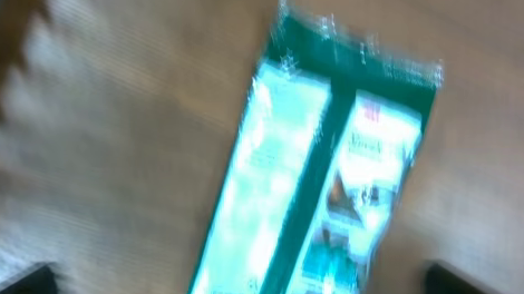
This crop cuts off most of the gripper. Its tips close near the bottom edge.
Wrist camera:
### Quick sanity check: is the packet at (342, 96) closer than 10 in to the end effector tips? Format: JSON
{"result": true}

